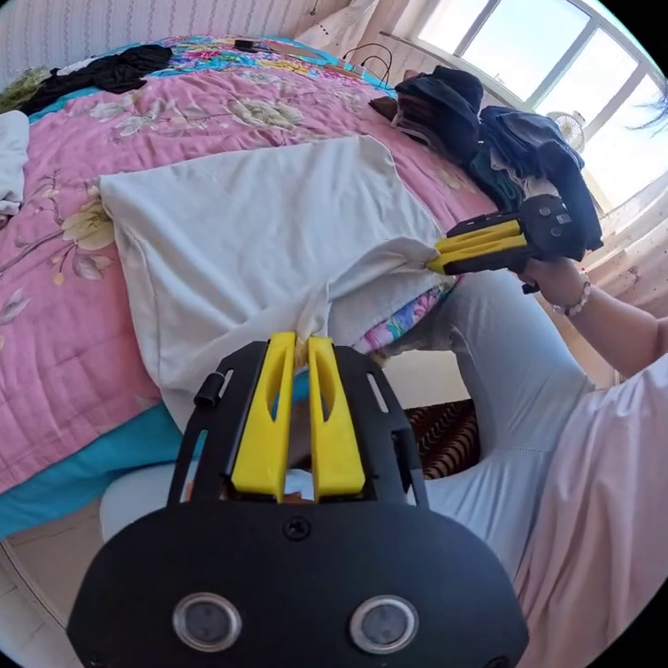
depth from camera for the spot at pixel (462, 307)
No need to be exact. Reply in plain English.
In camera coordinates, the spot at pixel (462, 307) has a depth of 422 mm.
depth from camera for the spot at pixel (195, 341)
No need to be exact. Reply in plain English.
In camera coordinates, the spot at pixel (195, 341) has a depth of 182 mm.
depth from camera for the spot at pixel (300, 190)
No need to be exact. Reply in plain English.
In camera coordinates, the spot at pixel (300, 190) has a depth of 282 mm.
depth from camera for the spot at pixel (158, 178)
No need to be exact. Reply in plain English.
In camera coordinates, the spot at pixel (158, 178) has a depth of 217 mm.
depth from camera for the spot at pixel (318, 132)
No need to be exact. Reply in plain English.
In camera coordinates, the spot at pixel (318, 132) has a depth of 382 mm.
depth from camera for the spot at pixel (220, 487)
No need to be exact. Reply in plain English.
In camera coordinates, the spot at pixel (220, 487) has a depth of 55 mm.
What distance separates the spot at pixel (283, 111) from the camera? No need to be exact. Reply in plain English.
Seen from the camera, the spot at pixel (283, 111) lies at a depth of 382 mm.
